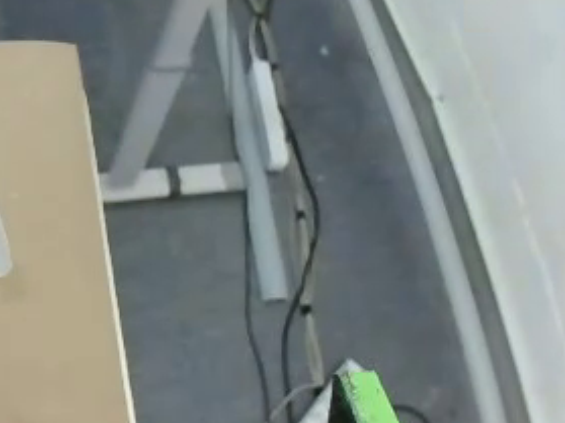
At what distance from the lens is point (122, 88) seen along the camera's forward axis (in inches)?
57.72

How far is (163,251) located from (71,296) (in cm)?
94.2

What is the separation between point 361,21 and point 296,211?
0.543 meters

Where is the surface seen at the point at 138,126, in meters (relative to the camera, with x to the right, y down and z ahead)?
(-0.224, -0.135, 1.139)

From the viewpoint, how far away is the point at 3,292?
38.8 cm

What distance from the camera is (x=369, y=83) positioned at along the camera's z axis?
1.676m

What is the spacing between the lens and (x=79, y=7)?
1.534m

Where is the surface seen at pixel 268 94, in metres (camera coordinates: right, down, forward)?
(-0.026, -0.248, 1.546)

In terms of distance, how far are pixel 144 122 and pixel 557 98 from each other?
27.68 inches

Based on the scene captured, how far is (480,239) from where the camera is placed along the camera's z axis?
57.88 inches

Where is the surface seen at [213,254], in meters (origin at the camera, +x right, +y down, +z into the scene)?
(-0.128, 0.079, 1.370)

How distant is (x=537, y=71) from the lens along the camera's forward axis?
1256 millimetres

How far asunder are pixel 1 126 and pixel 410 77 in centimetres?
128.8

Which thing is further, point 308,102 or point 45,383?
point 308,102

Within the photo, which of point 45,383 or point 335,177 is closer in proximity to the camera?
point 45,383

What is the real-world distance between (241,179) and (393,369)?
475 millimetres

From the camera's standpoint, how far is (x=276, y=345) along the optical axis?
4.333ft

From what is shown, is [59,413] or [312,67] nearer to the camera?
[59,413]

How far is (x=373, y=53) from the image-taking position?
1.695 metres

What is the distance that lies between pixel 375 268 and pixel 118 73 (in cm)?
65.6

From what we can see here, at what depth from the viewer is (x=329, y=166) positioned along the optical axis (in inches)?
60.54
